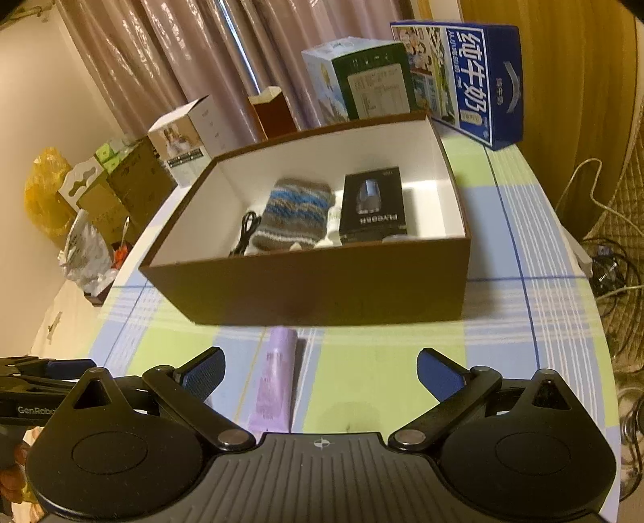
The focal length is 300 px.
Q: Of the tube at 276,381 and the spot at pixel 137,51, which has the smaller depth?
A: The tube at 276,381 is the nearer one.
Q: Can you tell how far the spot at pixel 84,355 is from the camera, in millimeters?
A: The spot at pixel 84,355 sits about 416 millimeters away.
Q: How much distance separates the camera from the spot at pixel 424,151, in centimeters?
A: Its depth is about 38.1 centimeters.
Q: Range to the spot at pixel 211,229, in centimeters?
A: Roughly 43.4 centimeters.
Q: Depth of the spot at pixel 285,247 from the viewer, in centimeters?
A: It's roughly 38.1 centimeters from the lens.
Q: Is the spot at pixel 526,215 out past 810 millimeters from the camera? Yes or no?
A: no
